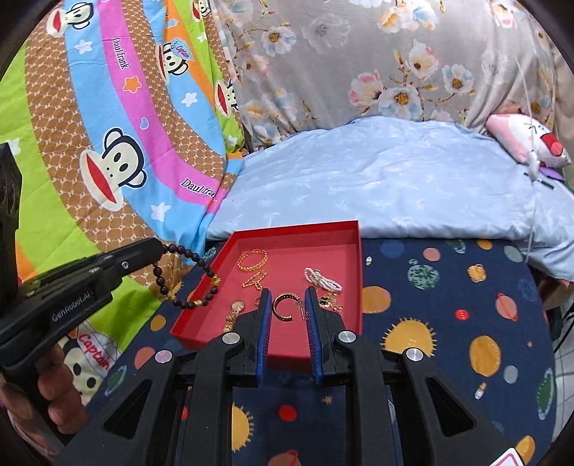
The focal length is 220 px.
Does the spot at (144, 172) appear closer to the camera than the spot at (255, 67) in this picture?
yep
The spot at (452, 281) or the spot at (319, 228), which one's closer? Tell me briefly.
The spot at (452, 281) is closer to the camera.
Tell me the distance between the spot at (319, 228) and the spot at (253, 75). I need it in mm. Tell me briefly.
971 mm
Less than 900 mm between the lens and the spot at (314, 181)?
yep
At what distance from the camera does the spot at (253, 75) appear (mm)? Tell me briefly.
I'd say 874 mm.
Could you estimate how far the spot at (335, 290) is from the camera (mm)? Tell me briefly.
About 303 mm.
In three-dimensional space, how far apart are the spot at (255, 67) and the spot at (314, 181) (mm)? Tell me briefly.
Roughly 787 mm in a straight line.
